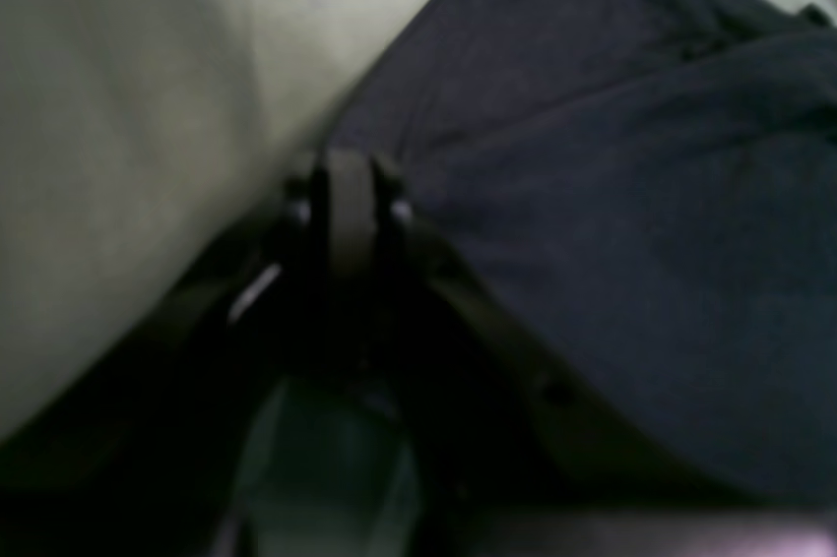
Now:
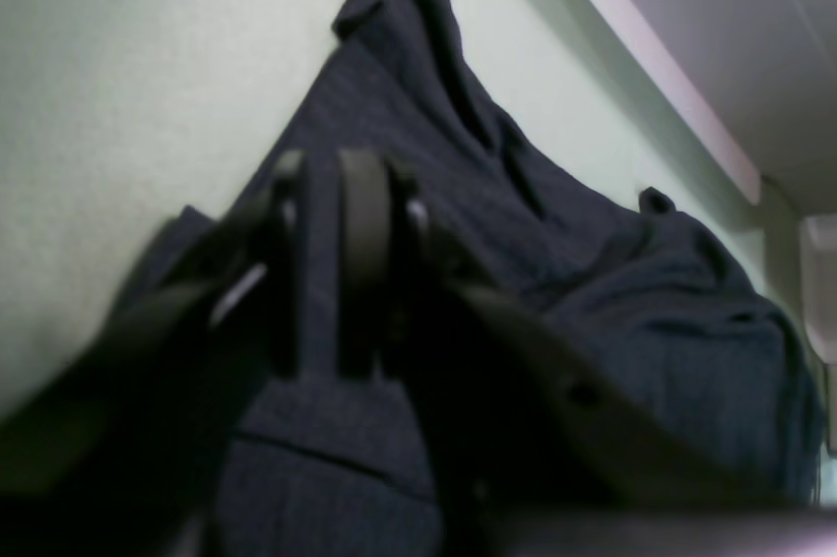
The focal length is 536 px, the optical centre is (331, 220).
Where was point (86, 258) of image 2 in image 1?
out of view
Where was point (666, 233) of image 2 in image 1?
[822, 40]
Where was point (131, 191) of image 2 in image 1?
out of view
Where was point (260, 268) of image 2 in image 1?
on the gripper
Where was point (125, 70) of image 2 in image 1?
out of view
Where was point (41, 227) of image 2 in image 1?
out of view
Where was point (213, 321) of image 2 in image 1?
on the gripper
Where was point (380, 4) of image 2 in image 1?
out of view
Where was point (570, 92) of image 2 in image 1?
out of view
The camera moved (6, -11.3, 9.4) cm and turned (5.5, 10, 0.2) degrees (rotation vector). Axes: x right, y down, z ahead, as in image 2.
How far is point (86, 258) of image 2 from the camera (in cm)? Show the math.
Match in image 1: out of view, so can't triangulate
Depth ≈ 19.3 cm
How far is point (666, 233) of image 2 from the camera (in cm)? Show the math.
Match in image 1: (822, 40)
Lens distortion: too large to triangulate
Depth ≈ 40.8 cm
